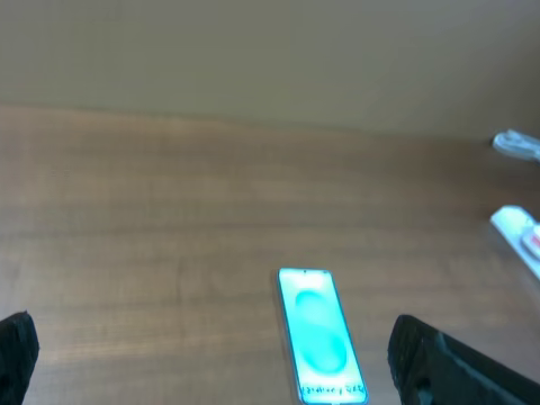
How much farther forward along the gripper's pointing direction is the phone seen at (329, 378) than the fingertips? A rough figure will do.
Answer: approx. 17 cm
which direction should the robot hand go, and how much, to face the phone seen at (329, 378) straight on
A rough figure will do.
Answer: right 11 cm and down 24 cm
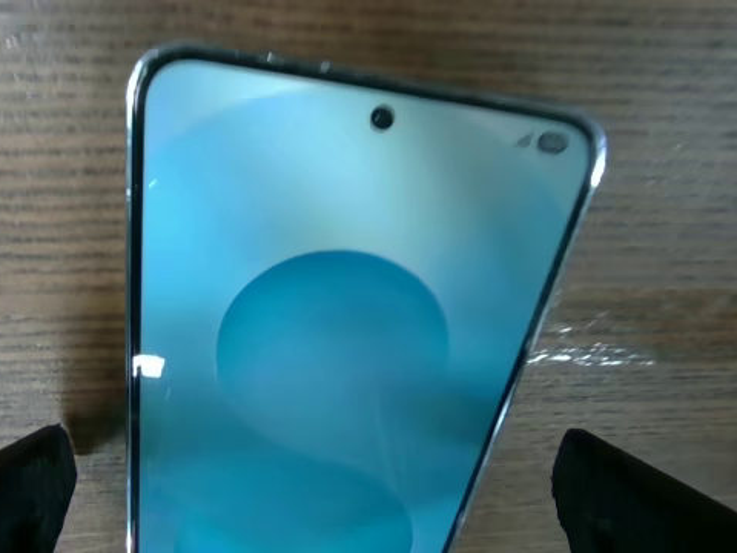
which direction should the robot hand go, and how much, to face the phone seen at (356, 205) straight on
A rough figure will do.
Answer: right 1 cm and up 5 cm
